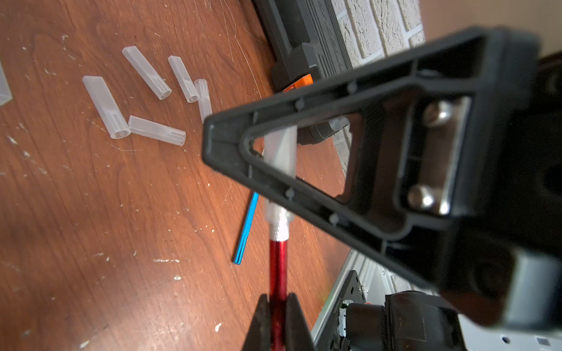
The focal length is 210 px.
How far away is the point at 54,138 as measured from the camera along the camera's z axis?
12.5 cm

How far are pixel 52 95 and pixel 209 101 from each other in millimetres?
119

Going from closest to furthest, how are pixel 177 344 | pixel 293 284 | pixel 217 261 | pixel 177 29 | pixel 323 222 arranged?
pixel 323 222
pixel 177 344
pixel 217 261
pixel 177 29
pixel 293 284

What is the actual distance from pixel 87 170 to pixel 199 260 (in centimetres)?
10.1

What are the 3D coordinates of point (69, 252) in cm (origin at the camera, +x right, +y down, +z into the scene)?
(-12.3, 4.2, 11.7)

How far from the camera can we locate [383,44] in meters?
0.477

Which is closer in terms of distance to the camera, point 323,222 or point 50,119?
point 323,222

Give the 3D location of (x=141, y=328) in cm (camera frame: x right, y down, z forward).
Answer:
(-9.3, 9.6, 13.3)

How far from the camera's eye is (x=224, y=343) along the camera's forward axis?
17.5 cm

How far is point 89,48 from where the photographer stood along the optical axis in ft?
0.498

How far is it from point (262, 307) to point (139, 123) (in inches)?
6.22

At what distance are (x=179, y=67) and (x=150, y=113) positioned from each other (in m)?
0.059

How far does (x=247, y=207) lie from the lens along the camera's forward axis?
23.5 cm

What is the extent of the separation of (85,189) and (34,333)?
7.3cm

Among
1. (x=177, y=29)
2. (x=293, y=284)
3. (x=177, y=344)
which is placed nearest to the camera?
(x=177, y=344)

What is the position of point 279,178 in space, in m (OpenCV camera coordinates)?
(0.000, 0.001, 0.069)

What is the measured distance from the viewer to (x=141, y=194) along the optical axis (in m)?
0.154

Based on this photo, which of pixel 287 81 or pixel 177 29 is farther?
pixel 287 81

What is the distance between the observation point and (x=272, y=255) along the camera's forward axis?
7.8cm

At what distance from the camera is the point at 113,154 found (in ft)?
0.482

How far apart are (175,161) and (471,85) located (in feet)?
0.627

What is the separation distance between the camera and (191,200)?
0.603 feet

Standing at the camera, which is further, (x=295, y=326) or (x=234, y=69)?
(x=234, y=69)
